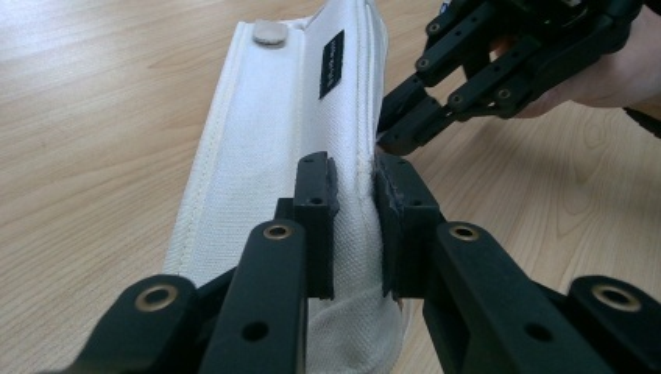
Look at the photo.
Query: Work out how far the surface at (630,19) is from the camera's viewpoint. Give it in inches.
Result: 5.7
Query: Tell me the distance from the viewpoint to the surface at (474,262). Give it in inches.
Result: 2.6
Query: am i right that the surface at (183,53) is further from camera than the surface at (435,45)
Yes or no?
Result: Yes.
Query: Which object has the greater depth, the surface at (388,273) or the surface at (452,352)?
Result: surface at (388,273)
